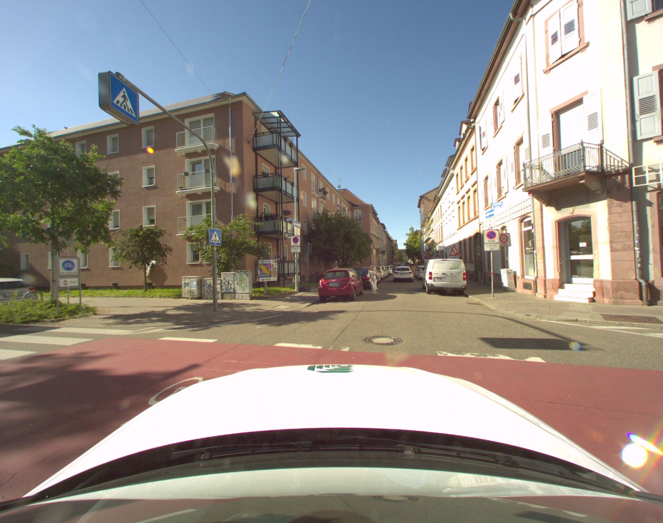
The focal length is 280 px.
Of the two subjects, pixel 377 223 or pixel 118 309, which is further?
pixel 377 223

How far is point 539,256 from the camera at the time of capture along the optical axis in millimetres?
11354

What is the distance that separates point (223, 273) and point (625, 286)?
16.4 meters

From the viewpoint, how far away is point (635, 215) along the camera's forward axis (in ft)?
28.8

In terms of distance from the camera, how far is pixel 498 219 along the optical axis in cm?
1609

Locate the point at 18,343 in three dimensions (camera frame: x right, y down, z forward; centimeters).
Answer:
(-731, 189, 632)

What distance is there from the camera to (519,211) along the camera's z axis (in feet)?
43.7

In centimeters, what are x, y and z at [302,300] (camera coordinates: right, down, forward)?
(-142, 182, 1328)

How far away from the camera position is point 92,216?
1062cm

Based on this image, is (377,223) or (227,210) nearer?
(227,210)

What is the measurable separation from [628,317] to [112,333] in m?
13.6

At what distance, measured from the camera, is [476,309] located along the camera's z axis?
9722 mm

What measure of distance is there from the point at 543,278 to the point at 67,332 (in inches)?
637

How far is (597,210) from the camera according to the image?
949 cm

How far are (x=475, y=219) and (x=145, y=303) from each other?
22.6m

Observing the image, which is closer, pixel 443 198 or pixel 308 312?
pixel 308 312

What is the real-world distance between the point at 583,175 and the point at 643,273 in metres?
3.52

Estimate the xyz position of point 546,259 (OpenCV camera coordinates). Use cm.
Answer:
(843, -8, 1107)

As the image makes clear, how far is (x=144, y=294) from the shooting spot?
16094 mm

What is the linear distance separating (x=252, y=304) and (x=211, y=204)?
9.65 m

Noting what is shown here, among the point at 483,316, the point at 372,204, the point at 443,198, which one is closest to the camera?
the point at 483,316

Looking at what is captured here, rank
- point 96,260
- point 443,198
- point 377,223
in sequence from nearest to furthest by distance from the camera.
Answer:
point 96,260
point 443,198
point 377,223

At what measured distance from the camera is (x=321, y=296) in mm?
12954
